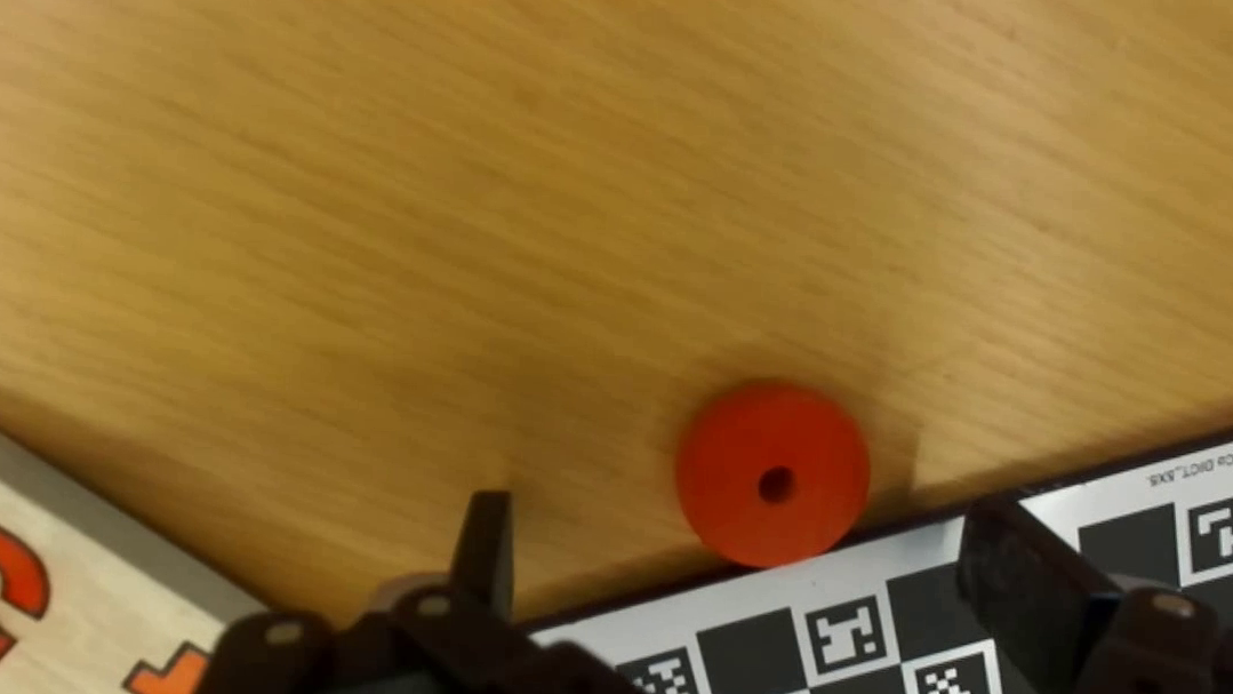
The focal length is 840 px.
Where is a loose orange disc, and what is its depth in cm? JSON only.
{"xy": [750, 447], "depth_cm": 15.5}
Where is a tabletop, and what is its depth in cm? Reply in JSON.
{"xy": [304, 217], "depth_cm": 14.5}
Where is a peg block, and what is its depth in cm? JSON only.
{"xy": [81, 613], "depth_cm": 14.9}
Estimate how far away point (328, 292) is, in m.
0.149
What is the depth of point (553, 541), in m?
0.169
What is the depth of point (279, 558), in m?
0.165
